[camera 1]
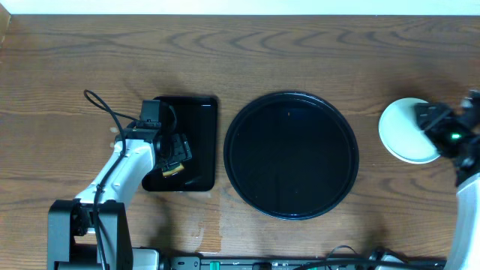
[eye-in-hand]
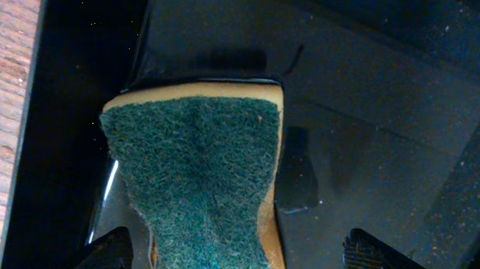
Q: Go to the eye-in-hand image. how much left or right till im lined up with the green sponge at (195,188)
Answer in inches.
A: Left: 0.5 in
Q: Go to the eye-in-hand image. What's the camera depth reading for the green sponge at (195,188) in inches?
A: Approximately 3.4 in
